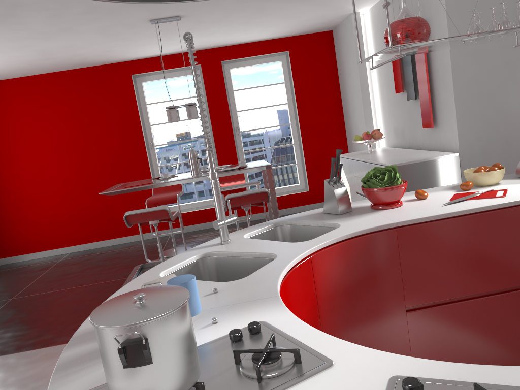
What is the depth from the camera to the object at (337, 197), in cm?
233.5
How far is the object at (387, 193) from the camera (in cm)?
229.1
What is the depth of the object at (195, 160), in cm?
476.9
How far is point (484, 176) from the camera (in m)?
2.391
